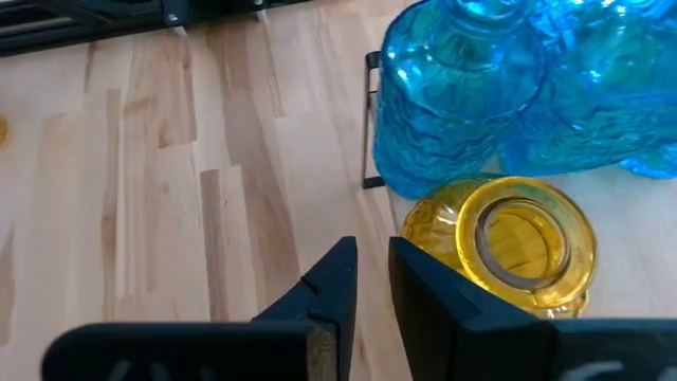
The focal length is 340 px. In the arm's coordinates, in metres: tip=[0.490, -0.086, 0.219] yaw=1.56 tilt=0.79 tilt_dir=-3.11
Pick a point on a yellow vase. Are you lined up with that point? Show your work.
Yellow vase: at (499, 225)
Where the gripper would land if lowered vertically: (367, 313)
Offset right in the picture ~ 0.043 m
Offset up in the picture ~ 0.009 m
Picture right, in the arm's axes = (cos(yaw), sin(yaw)) = (cos(1.56), sin(1.56)) = (0.011, 1.000)
Picture up, in the arm's axes = (-sin(yaw), cos(yaw)) = (-1.000, 0.011)
Move = offset right * picture right + offset up * picture up = 0.043 * (0.011, 1.000) + 0.009 * (-1.000, 0.011) = (-0.009, 0.043) m
New position = tip + move = (0.490, -0.086) + (-0.009, 0.043) = (0.481, -0.043) m
Length of the move = sqrt((-0.009)**2 + 0.043**2) = 0.044 m
Lined up (within 0.02 m)? 0.044 >= 0.02, so no
